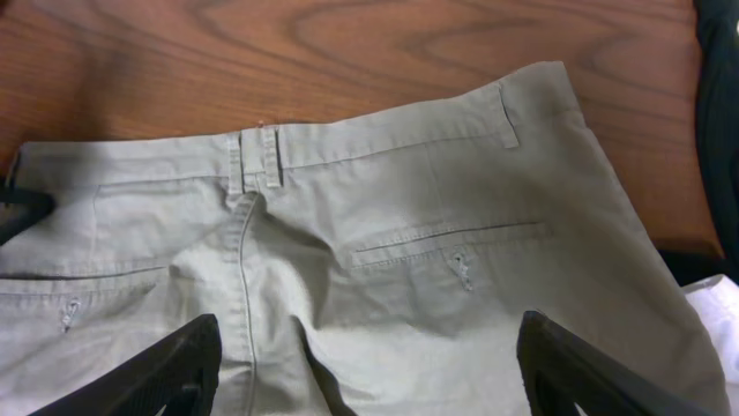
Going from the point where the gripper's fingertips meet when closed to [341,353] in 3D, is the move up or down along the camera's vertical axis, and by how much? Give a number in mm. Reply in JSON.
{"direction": "down", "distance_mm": 58}

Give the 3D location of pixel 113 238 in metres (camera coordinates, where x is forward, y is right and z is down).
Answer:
(0.280, -0.190, 0.024)

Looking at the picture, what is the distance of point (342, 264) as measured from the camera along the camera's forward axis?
0.26 m

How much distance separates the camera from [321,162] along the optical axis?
0.928ft

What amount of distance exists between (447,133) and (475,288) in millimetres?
116

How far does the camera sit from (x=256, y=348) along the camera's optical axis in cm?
24.6

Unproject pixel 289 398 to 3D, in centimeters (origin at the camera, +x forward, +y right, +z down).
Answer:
(23.7, -4.9, 12.2)

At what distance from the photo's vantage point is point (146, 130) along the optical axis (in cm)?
30.1

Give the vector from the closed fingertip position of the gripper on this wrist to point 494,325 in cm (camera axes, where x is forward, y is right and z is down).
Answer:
(12.6, 7.6, 3.5)

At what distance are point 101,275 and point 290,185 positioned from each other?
15.4cm

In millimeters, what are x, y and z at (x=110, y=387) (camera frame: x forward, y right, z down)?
(61, -42, 30)

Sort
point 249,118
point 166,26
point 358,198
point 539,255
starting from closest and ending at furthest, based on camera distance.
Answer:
point 539,255 < point 358,198 < point 249,118 < point 166,26

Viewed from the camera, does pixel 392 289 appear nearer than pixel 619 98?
Yes

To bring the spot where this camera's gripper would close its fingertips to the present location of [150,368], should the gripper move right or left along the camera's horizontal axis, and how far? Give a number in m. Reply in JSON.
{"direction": "left", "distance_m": 0.039}

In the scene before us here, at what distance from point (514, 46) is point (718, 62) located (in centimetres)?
14.4

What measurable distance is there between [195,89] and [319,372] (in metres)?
0.24

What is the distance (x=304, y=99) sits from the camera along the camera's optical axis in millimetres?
297

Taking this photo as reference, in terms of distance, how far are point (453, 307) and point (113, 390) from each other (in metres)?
0.20

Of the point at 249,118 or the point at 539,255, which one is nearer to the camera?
the point at 539,255

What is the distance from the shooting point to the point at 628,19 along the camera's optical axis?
292 millimetres

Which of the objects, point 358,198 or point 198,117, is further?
point 198,117

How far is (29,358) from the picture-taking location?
261 mm

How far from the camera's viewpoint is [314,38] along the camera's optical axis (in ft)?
1.01

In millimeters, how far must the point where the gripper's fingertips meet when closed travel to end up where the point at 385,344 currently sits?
146

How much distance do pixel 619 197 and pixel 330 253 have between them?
7.99 inches

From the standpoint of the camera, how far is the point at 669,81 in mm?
277

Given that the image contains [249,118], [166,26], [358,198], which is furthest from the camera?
[166,26]
